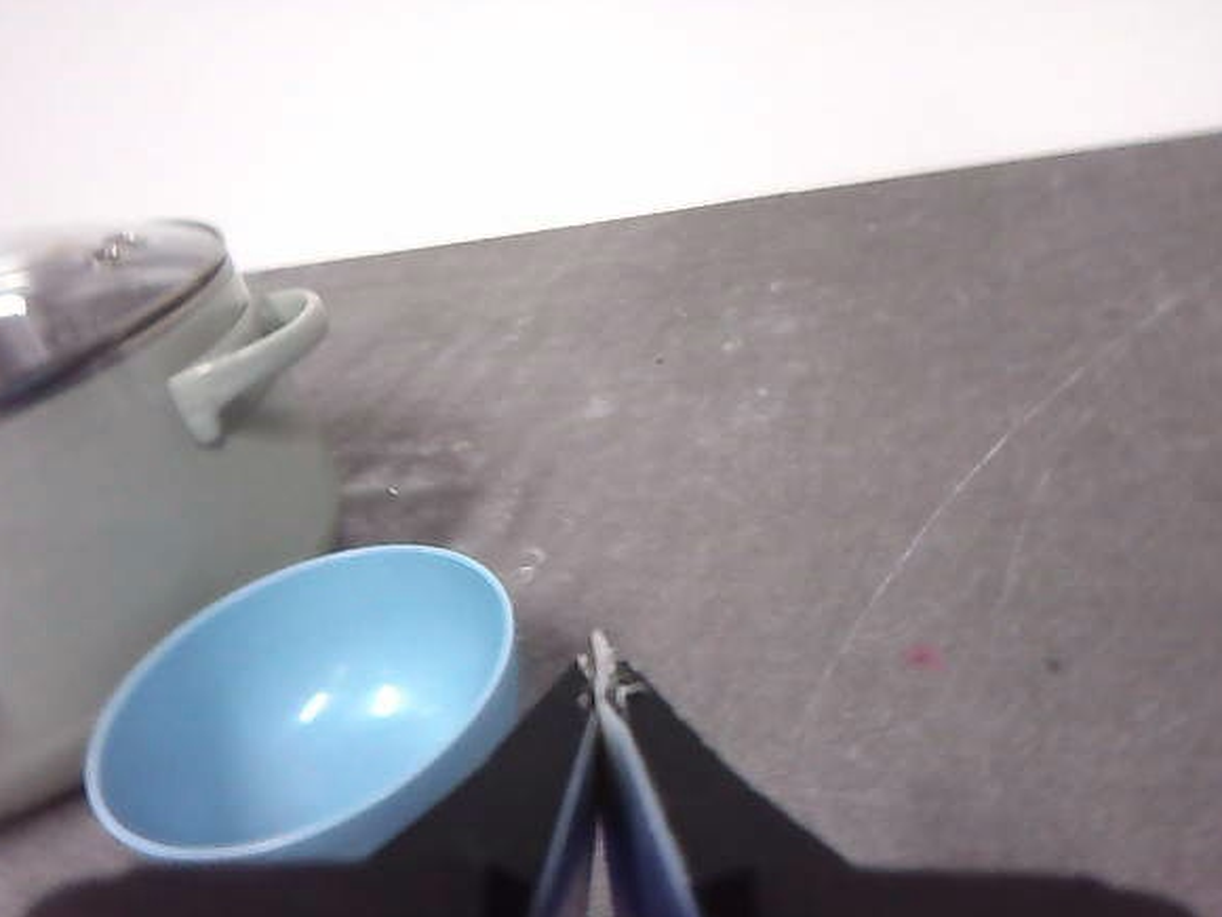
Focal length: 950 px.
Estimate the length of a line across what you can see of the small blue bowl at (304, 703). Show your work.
True size ~ 12.1 cm
Edge pixels: (96, 722), (518, 691)
Size in pixels = sqrt((518 - 96)**2 + (722 - 691)**2) = 423 px
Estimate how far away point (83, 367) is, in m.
0.285
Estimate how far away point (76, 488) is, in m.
0.286
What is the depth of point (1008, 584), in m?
0.322
